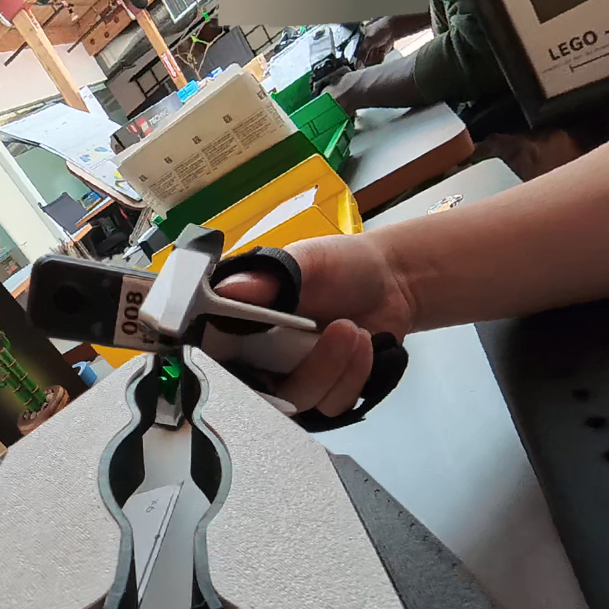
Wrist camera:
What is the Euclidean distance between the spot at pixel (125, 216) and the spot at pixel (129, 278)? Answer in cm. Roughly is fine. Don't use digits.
Four hundred sixty-three centimetres
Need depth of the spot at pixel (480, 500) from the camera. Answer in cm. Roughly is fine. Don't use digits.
Twenty-eight centimetres
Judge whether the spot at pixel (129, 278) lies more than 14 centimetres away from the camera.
Yes
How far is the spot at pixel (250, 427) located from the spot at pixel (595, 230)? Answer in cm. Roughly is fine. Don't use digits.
Twenty-seven centimetres
